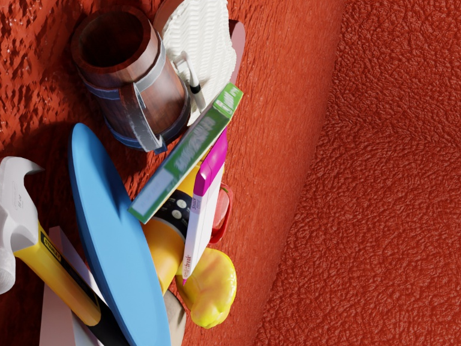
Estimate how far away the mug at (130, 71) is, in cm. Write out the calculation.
Edge pixels: (95, 13), (166, 149)
Actual size ≈ 13.0 cm
Size in pixels = √((166 - 95)² + (149 - 13)²) = 153 px
Focal length ≈ 550 px
Depth = focal length · actual size / size in pixels = 550 · 13.0 / 153 = 46.7 cm
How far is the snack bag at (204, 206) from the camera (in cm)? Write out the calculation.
Edge pixels: (215, 142), (190, 276)
Actual size ≈ 15.0 cm
Size in pixels = √((215 - 190)² + (276 - 142)²) = 136 px
Depth = focal length · actual size / size in pixels = 550 · 15.0 / 136 = 60.7 cm
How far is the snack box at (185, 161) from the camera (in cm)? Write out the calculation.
Edge pixels: (239, 89), (135, 217)
Actual size ≈ 17.1 cm
Size in pixels = √((239 - 135)² + (217 - 89)²) = 165 px
Depth = focal length · actual size / size in pixels = 550 · 17.1 / 165 = 57.0 cm
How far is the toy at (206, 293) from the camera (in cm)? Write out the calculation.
Edge pixels: (206, 247), (206, 329)
Actual size ≈ 12.0 cm
Size in pixels = 329 - 247 = 82 px
Depth = focal length · actual size / size in pixels = 550 · 12.0 / 82 = 80.5 cm
